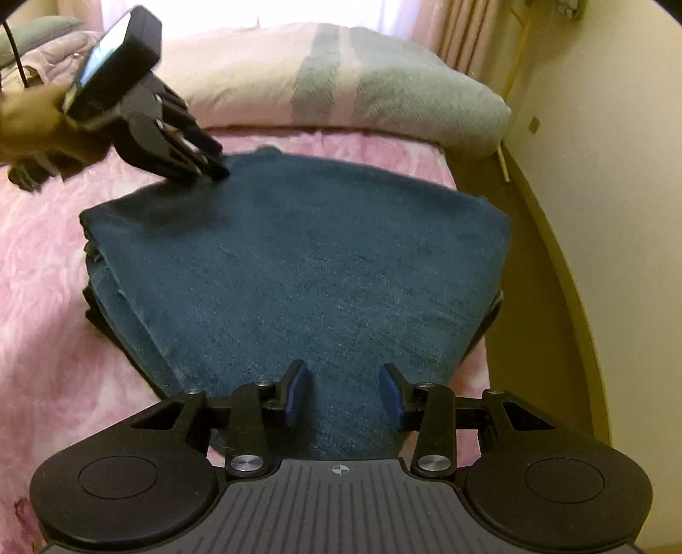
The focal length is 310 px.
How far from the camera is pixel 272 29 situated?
719 millimetres

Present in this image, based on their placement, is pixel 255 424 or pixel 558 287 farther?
pixel 558 287

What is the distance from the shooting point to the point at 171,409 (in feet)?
0.265

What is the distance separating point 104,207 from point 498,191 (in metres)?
1.856

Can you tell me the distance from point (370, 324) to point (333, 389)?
0.155 ft

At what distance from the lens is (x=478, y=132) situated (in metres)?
0.504

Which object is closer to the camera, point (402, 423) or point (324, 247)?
point (402, 423)

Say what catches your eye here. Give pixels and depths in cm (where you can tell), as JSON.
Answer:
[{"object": "pink rose blanket", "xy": [38, 272]}, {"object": "cream wall", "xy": [618, 170]}, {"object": "bed", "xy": [341, 81], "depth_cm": 45.5}]

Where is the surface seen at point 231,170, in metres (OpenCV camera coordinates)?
(-0.100, -0.120, 0.284)

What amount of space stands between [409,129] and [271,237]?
1.376ft

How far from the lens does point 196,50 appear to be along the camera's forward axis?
0.583 meters

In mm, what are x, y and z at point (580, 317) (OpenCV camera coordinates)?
(1061, 109, 1038)

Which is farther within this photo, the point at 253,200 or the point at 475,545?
the point at 253,200

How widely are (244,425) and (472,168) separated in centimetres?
200.9

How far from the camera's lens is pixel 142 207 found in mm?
265

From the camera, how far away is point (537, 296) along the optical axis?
1.179 metres

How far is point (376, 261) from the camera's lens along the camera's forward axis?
22.0cm

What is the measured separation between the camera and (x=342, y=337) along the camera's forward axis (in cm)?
18.7
